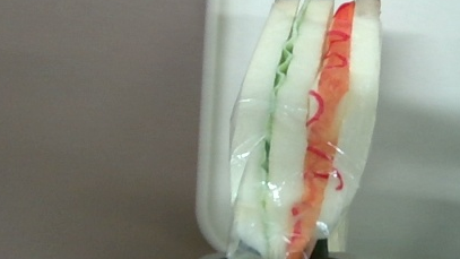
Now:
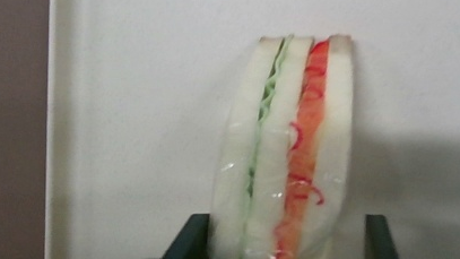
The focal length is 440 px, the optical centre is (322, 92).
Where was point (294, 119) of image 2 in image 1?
moved
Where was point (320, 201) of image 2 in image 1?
moved
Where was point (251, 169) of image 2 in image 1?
moved
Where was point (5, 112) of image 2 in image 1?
[167, 73]
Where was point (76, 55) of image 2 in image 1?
[229, 28]
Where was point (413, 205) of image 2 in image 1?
out of view
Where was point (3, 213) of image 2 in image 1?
[164, 155]
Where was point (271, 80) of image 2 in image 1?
moved
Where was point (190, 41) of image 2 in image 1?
hidden
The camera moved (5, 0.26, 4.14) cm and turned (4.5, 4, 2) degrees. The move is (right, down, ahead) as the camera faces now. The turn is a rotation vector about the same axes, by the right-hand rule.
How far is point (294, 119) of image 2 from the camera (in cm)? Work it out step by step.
Match in image 1: it moved, so can't triangulate
Depth by eye ~ 15.2 cm
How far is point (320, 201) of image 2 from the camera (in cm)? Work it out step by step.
Match in image 1: it moved, so can't triangulate
Depth by eye ~ 14.2 cm
